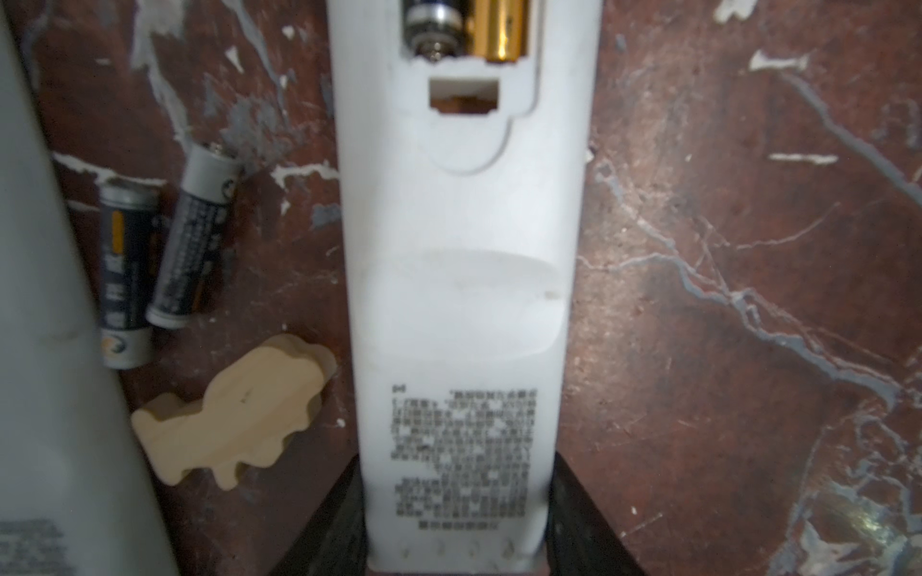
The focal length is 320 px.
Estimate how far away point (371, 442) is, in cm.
7.4
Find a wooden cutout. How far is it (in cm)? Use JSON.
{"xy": [219, 433], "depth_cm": 8.6}
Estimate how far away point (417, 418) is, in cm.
7.1
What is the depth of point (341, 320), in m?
0.087
